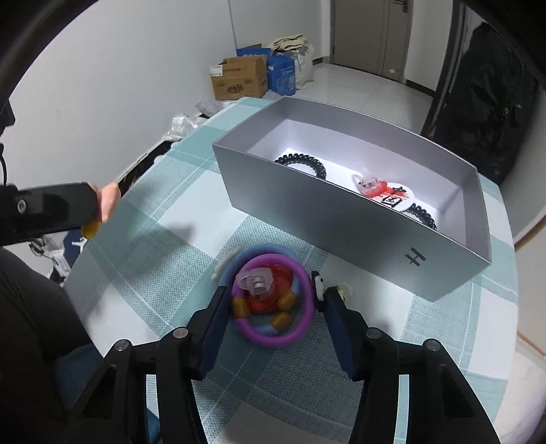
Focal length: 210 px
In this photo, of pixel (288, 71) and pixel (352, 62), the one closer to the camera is pixel (288, 71).
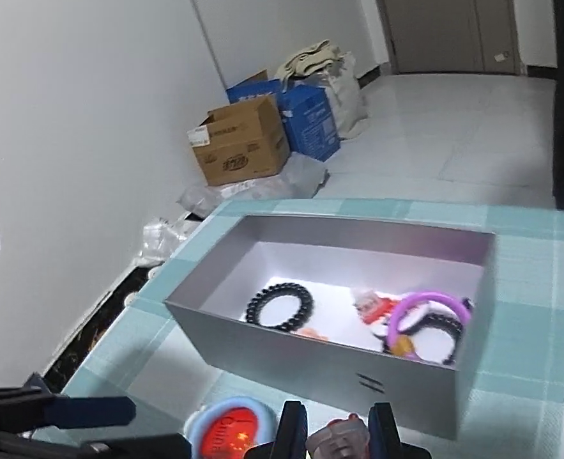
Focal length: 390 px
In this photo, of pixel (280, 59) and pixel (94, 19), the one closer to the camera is pixel (94, 19).
